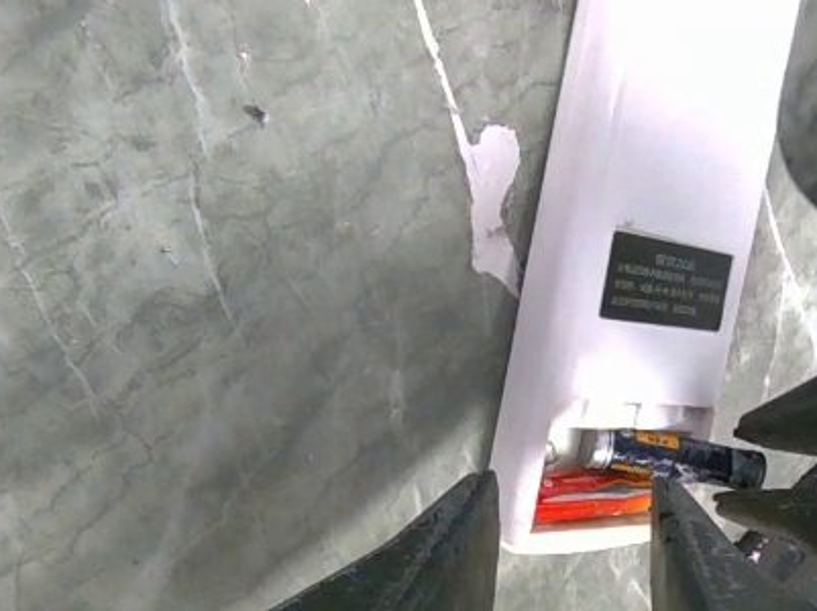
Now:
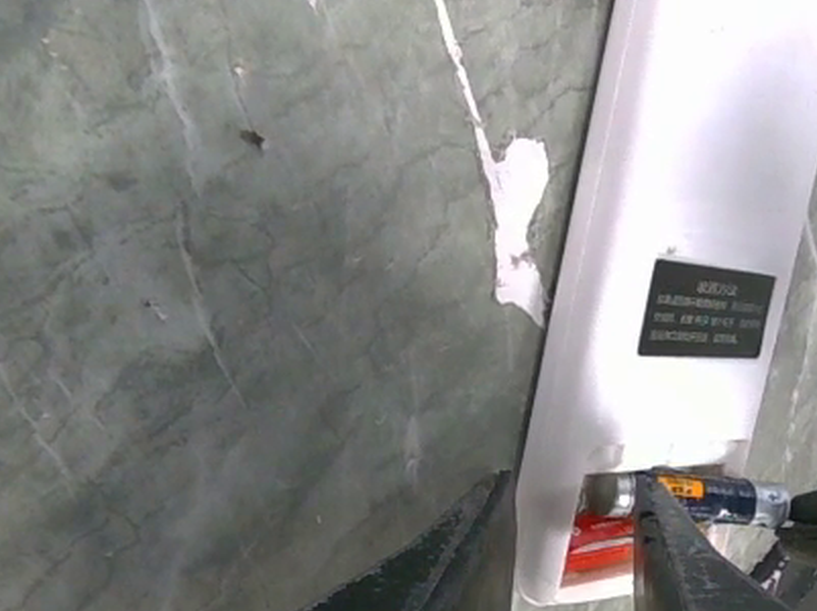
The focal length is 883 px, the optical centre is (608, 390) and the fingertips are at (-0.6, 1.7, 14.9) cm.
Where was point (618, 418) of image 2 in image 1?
[583, 376]
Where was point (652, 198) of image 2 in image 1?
[611, 177]
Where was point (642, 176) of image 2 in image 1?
[604, 158]
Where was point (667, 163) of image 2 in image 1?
[627, 149]
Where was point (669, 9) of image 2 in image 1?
[623, 12]
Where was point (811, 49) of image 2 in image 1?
[756, 57]
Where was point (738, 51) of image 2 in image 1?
[691, 57]
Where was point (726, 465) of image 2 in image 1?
[694, 431]
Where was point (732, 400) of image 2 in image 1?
[694, 368]
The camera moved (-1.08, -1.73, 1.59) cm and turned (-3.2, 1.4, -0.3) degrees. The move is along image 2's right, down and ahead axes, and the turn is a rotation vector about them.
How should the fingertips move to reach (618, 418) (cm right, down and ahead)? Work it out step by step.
Match in image 1: (583, 376)
Lens distortion: small
With the camera's turn undone = (583, 376) rotated by (3.2, -1.4, 0.3) degrees = (561, 326)
Disparity in y = 326 - 418 = -92 px
Pixels from centre = 326 - 390 = -64 px
Depth = (focal length · move down - pixels from centre · move ahead) / disparity = (883 · (-1.73) - (-64) · 1.59) / (-92) = (-1527.59 - (-101.76)) / (-92) = -1425.83 / (-92) = 15.5 cm
Right of the camera = (x - centre x) · depth / focal length = (618 - 608) · 15.5 / 883 = 0.2 cm
Down from the camera = (y - centre y) · depth / focal length = (418 - 390) · 15.5 / 883 = 0.5 cm
Offset = (right, down, depth) - fingertips = (0.2, 0.5, 15.5) - (-0.6, 1.7, 14.9) = (0.8, -1.2, 0.6) cm
Between the fingers? maybe
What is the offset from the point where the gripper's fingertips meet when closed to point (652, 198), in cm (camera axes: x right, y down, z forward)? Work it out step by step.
Match in image 1: (611, 177)
Lens distortion: small
With the camera's turn undone = (611, 177) rotated by (3.2, -1.4, 0.3) degrees = (591, 124)
Disparity in y = 124 - 198 = -74 px
Pixels from centre = 124 - 390 = -266 px
Depth = (focal length · move down - pixels from centre · move ahead) / disparity = (883 · (-1.73) - (-266) · 1.59) / (-74) = (-1527.59 - (-422.94)) / (-74) = -1104.65 / (-74) = 14.9 cm
Right of the camera = (x - centre x) · depth / focal length = (652 - 608) · 14.9 / 883 = 0.7 cm
Down from the camera = (y - centre y) · depth / focal length = (198 - 390) · 14.9 / 883 = -3.2 cm
Offset = (right, down, depth) - fingertips = (0.7, -3.2, 14.9) - (-0.6, 1.7, 14.9) = (1.3, -4.9, 0.0) cm
Between the fingers? no
